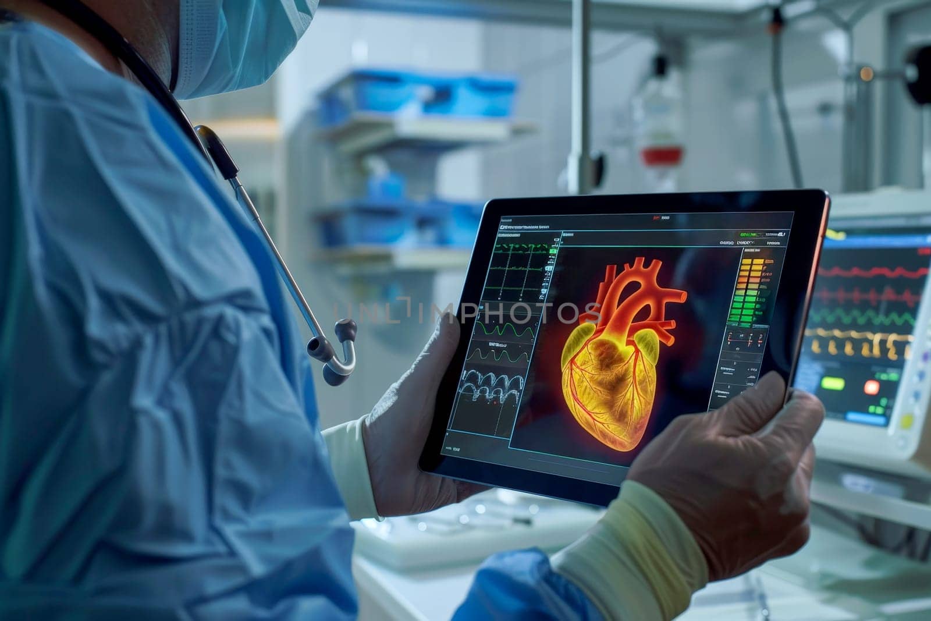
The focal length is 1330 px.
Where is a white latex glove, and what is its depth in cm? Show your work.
Location: (739, 475)
Edge pixels: (710, 577), (784, 383)
Apparent size = √((784 − 710)² + (577 − 383)²) = 208 px
Actual size ≈ 13.4 cm
Depth = focal length × actual size / apparent size = 1330 × 13.4 / 208 = 85.7 cm
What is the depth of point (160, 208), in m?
0.769
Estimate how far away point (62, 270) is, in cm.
74.0
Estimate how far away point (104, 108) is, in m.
0.773
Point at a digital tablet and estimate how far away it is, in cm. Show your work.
Location: (617, 330)
Edge pixels: (421, 458), (828, 204)
Apparent size = √((828 − 421)² + (458 − 204)²) = 480 px
Actual size ≈ 34.7 cm
Depth = focal length × actual size / apparent size = 1330 × 34.7 / 480 = 96.1 cm
